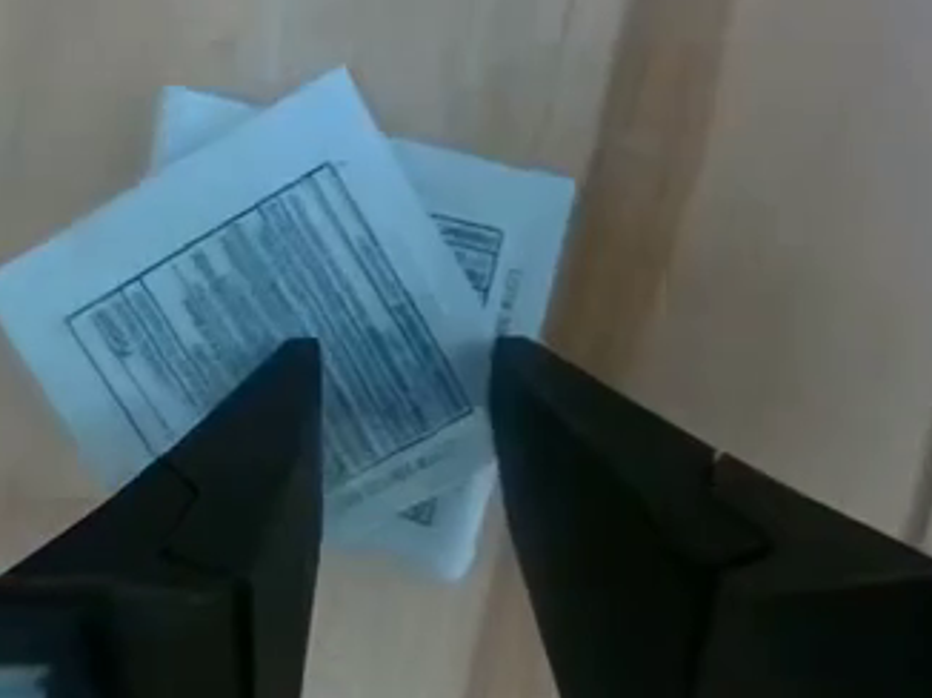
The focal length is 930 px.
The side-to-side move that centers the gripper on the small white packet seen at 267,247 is 1.9 cm left.
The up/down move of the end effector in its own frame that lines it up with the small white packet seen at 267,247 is 1.6 cm up.
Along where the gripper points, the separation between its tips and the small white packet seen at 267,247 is 0.7 cm.
